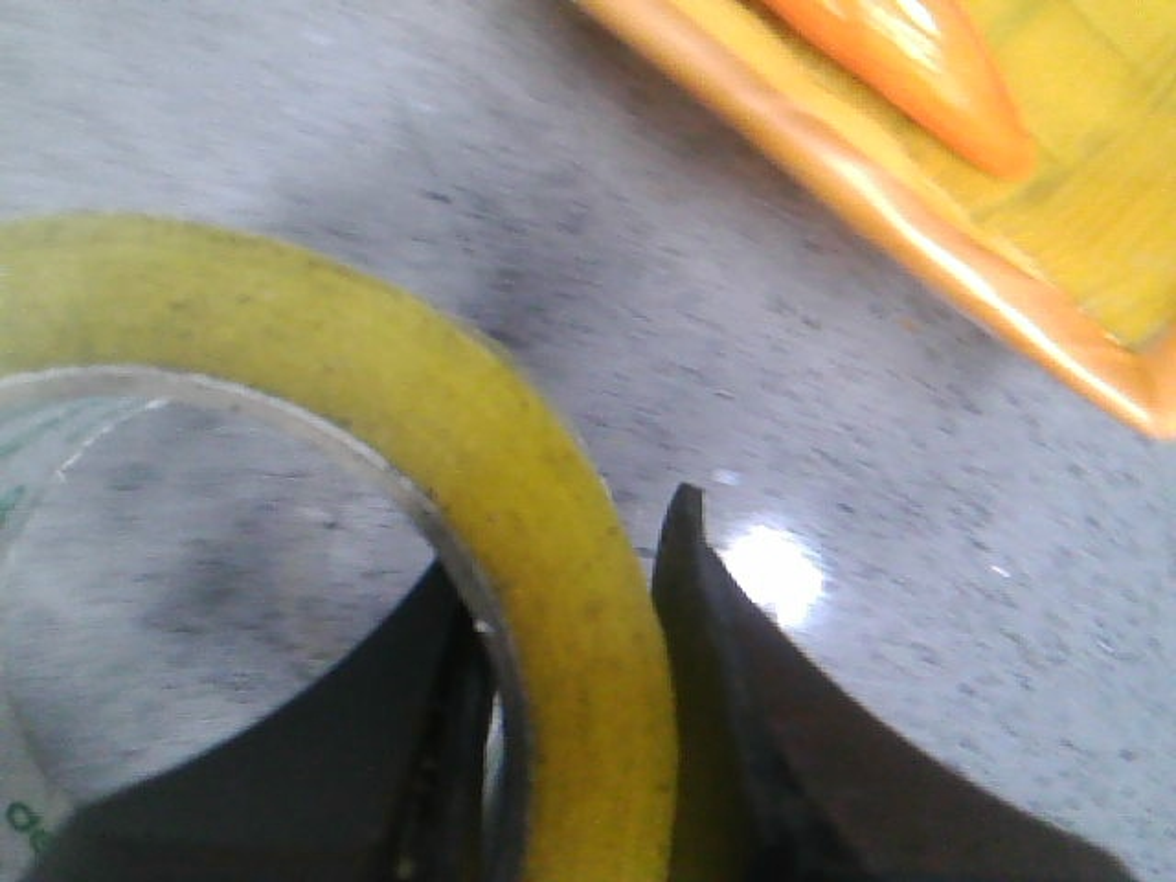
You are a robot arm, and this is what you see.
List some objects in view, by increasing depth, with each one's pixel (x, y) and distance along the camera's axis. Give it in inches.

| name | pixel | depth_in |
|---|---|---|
| orange plastic object | [1072, 263] | 7.4 |
| orange plastic object | [927, 57] | 7.8 |

